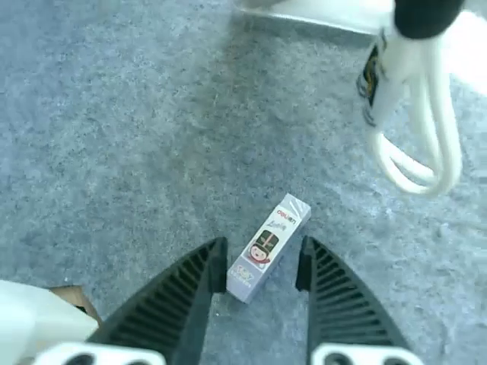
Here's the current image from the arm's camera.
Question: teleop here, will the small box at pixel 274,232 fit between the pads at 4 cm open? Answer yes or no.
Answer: Yes.

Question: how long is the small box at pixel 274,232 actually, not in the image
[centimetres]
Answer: That's around 6.0 cm.

